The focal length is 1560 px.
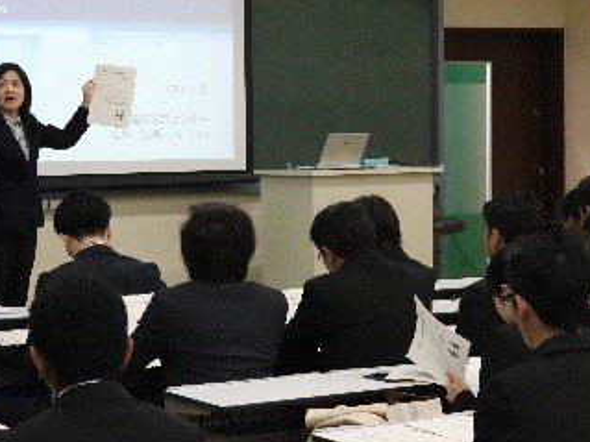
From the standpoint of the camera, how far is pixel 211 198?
29.6 ft

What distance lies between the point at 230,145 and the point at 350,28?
1207mm

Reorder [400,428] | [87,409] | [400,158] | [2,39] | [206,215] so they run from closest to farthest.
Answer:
[87,409], [400,428], [206,215], [2,39], [400,158]

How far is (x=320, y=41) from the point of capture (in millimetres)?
9485

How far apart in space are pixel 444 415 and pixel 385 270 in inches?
39.2

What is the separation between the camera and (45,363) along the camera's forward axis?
2.72m

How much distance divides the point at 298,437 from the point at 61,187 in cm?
435

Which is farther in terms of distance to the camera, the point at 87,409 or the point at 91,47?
the point at 91,47

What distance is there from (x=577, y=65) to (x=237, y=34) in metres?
3.72

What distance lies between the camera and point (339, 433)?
3453mm

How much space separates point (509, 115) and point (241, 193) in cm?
336

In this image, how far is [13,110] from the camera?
7.14m

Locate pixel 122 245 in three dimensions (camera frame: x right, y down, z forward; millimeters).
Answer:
(-973, 136, 8768)

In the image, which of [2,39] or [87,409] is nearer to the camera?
[87,409]

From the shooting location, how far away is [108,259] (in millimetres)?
5189

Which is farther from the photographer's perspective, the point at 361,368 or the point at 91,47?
the point at 91,47

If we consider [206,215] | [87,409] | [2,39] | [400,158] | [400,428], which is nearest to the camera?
[87,409]

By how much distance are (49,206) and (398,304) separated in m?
4.00

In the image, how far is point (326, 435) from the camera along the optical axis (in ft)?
11.2

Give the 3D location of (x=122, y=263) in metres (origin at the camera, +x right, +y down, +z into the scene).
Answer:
(-0.58, 0.14, 5.24)

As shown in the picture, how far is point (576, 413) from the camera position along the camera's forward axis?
3035 mm

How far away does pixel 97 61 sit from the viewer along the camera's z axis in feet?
27.7

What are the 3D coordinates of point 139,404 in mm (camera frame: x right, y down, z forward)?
(-271, 319, 2702)
